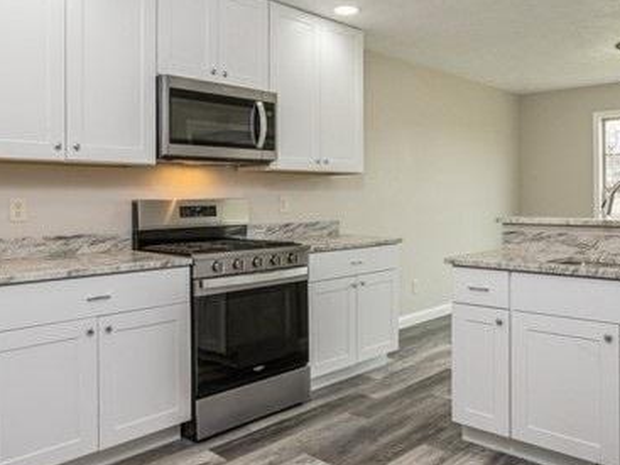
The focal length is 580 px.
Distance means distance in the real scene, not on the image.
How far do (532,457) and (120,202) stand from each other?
243cm

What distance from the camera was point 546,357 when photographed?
251cm

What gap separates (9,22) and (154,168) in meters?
1.10

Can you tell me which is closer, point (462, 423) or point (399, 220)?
point (462, 423)

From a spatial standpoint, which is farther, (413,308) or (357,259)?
(413,308)

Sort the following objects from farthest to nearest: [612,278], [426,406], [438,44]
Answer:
[438,44] → [426,406] → [612,278]

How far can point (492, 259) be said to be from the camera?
2.71m

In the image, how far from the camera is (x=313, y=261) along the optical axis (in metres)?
3.54

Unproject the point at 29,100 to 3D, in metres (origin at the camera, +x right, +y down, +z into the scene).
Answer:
(-1.23, -0.58, 2.57)

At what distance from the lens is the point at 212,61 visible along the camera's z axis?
320 cm

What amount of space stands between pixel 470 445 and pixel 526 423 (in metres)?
0.35

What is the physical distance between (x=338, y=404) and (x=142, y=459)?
1135 millimetres

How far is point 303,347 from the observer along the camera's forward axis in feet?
11.1

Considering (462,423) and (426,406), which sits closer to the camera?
(462,423)

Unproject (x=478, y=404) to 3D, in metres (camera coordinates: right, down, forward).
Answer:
(0.80, 0.81, 2.77)

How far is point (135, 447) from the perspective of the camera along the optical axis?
9.21 feet

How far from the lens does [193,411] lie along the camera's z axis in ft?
9.53

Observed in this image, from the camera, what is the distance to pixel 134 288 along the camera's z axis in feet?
8.80

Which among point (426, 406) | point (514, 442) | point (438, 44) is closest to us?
point (514, 442)

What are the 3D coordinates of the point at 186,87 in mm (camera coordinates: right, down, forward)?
(-644, -765, 3025)

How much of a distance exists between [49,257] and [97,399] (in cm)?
77

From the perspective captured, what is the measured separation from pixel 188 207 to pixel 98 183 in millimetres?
516

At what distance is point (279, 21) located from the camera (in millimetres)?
3537
